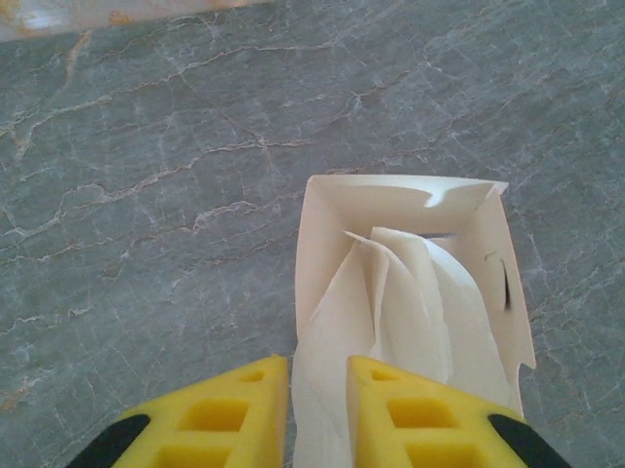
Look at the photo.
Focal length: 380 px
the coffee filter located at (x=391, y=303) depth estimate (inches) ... 4
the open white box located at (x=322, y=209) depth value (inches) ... 4
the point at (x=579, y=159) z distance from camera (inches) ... 9
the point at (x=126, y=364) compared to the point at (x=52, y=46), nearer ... point at (x=126, y=364)
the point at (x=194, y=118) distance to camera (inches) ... 10
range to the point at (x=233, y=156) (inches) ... 10
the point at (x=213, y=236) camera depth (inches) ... 9
